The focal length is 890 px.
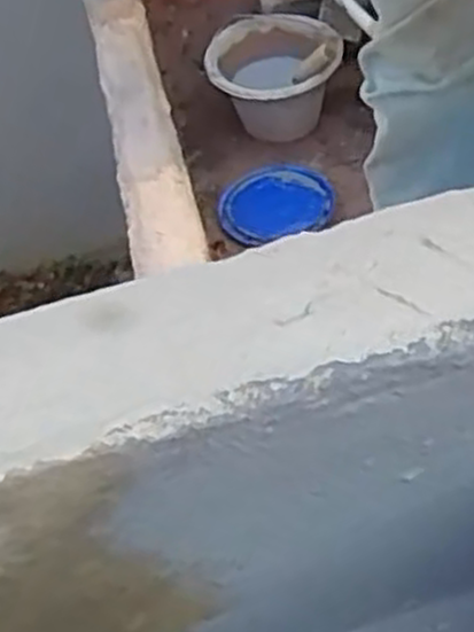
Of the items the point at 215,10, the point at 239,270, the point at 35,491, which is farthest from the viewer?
the point at 215,10

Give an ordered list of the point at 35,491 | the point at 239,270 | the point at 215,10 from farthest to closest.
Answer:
1. the point at 215,10
2. the point at 239,270
3. the point at 35,491

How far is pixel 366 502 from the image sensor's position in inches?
16.47

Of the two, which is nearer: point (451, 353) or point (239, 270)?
point (451, 353)

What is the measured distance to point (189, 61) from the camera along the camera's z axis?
1.878 metres

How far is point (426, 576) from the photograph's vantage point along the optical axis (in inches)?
19.33

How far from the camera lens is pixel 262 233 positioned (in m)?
1.516

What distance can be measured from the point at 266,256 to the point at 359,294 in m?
0.046

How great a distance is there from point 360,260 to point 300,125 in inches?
51.78

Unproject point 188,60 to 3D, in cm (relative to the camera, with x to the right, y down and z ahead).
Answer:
(-10.4, -55.2, 187.7)

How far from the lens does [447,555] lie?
0.480 metres

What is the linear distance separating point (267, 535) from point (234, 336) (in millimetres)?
102

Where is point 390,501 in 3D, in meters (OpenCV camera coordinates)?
(0.072, 0.085, 0.423)

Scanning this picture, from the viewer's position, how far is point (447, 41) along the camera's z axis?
1.876 ft

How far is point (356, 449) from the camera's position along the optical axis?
382 millimetres

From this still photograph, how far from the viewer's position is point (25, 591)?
393 millimetres

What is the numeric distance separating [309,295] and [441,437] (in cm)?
8.5

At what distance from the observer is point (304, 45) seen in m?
1.620

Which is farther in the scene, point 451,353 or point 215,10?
point 215,10

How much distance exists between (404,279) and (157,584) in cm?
17.6

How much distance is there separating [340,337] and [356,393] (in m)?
0.023

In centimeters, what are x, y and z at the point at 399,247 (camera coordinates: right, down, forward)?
(7.1, -3.0, 38.6)
